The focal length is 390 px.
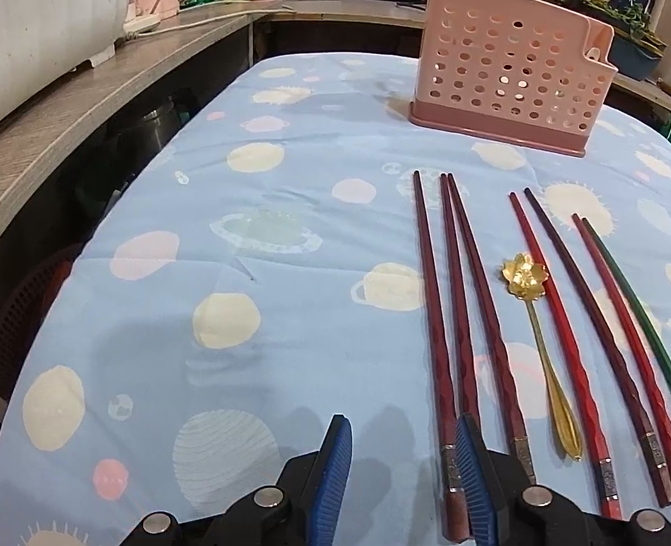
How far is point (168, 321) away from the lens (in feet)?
0.61

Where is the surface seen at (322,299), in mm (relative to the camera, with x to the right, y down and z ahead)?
(-7, 13, 195)

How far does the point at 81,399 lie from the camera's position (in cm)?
15.6

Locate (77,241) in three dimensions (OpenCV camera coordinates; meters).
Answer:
(-0.414, -0.063, 0.510)

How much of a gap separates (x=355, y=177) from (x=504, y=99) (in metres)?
0.17

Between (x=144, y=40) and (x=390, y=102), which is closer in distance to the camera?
(x=390, y=102)

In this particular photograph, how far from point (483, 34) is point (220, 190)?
9.59 inches

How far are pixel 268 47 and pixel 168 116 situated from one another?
366mm

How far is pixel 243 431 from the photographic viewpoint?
14.8 centimetres

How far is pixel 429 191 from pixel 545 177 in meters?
0.11

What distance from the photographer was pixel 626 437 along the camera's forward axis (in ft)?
0.44

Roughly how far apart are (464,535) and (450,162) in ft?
0.86

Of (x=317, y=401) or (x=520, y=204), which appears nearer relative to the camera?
(x=317, y=401)

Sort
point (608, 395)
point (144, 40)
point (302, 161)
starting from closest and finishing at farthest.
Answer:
point (608, 395) → point (302, 161) → point (144, 40)

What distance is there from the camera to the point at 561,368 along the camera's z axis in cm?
16.4

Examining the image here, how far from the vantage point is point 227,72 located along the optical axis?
2.235 ft

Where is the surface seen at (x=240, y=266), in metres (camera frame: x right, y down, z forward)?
(-0.053, -0.004, 0.211)

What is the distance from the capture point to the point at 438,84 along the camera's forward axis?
0.31 m

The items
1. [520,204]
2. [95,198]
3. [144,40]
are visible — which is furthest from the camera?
[95,198]

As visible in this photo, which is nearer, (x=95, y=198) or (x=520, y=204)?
(x=520, y=204)

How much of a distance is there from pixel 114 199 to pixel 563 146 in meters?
0.55

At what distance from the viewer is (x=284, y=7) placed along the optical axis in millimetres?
647

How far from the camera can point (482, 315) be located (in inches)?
7.37
